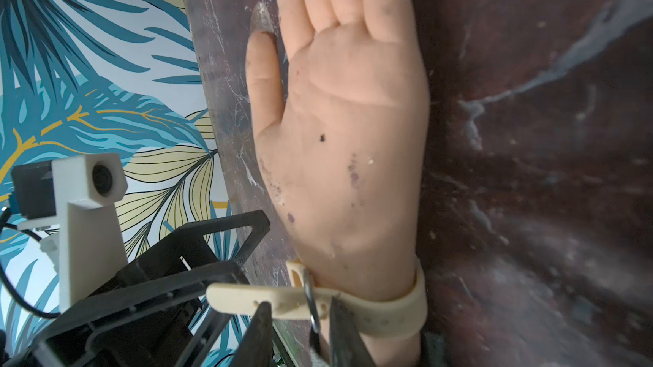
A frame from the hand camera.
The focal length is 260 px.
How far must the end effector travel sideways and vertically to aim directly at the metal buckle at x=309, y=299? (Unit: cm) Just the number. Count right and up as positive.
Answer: (0.3, 0.5)
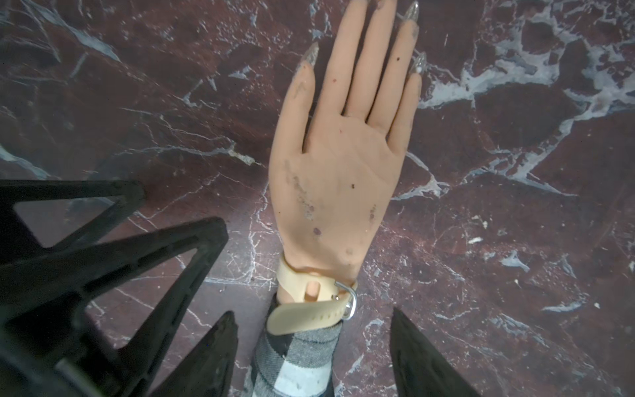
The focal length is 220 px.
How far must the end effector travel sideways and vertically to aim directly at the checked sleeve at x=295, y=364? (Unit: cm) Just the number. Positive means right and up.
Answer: (-1.1, -6.4)
